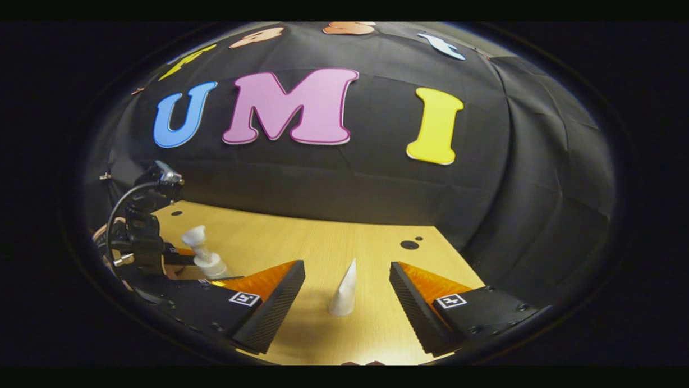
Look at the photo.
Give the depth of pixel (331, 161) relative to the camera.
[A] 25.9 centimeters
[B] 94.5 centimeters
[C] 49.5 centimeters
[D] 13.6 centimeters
C

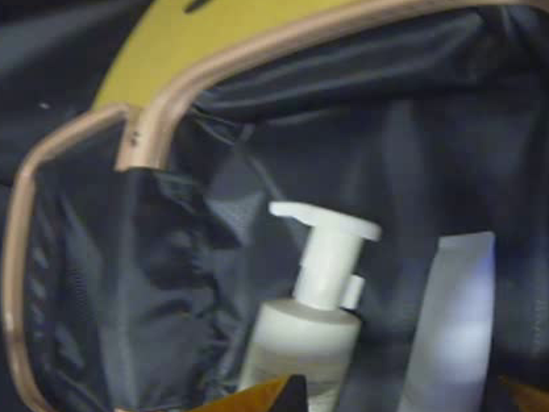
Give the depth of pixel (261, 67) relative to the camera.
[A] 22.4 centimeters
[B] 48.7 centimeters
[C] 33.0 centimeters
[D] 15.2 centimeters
A

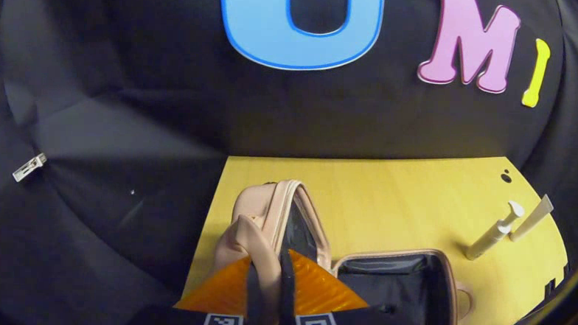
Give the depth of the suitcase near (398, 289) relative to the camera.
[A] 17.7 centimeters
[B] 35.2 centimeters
B

